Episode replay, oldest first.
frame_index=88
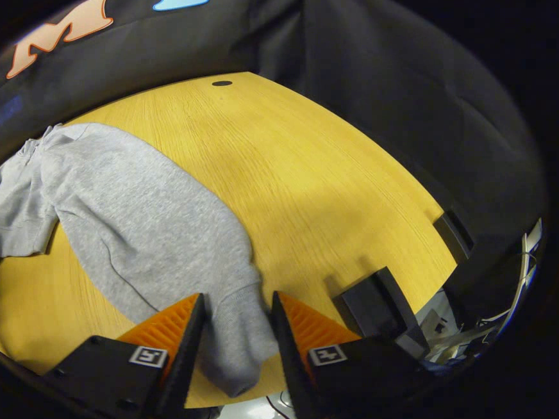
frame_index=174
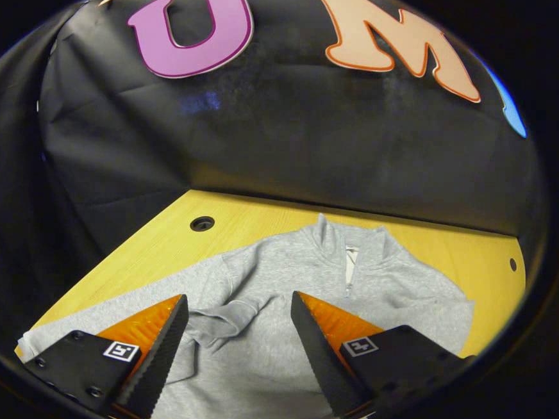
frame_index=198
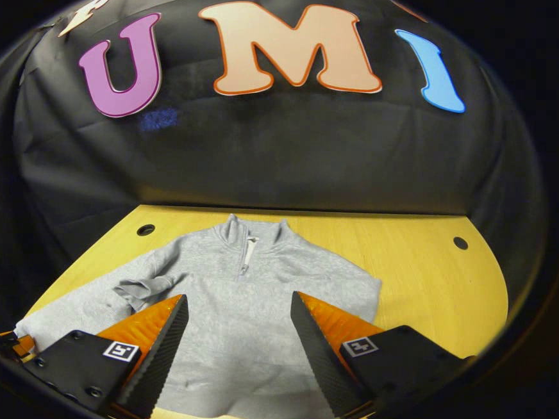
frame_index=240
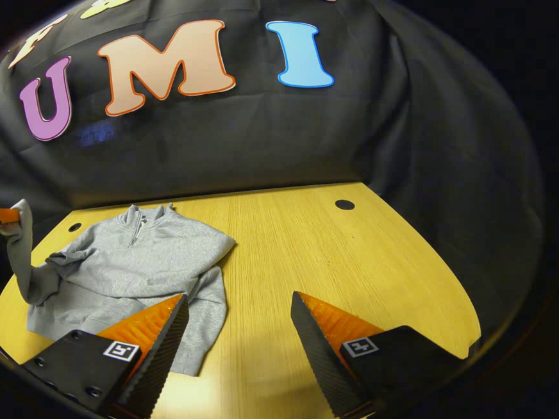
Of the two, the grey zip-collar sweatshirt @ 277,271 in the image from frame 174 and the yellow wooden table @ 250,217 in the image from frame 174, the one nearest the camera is the grey zip-collar sweatshirt.
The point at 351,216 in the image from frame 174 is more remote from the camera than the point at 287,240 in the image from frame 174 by 10.5 cm.
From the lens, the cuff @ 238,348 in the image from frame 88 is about 10.9 cm away.
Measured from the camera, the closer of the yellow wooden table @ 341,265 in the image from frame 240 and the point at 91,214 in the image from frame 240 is the yellow wooden table @ 341,265 in the image from frame 240.
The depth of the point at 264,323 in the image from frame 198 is 24.8 cm.
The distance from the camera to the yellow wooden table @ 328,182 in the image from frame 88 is 24.0 cm.
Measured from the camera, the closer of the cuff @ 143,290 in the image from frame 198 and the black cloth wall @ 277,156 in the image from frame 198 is the cuff.
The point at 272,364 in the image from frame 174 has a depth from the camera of 17.2 cm.
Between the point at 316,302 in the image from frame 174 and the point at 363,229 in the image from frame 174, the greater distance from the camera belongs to the point at 363,229 in the image from frame 174.
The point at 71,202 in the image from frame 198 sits 43.6 cm from the camera.
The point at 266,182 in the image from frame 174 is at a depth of 45.7 cm.
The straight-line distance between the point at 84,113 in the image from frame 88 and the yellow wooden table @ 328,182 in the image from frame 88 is 74.6 cm.
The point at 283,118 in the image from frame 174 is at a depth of 35.6 cm.
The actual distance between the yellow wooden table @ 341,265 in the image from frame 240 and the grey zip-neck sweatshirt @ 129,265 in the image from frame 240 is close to 42.4 cm.
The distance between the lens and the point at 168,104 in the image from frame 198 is 37.4 cm.
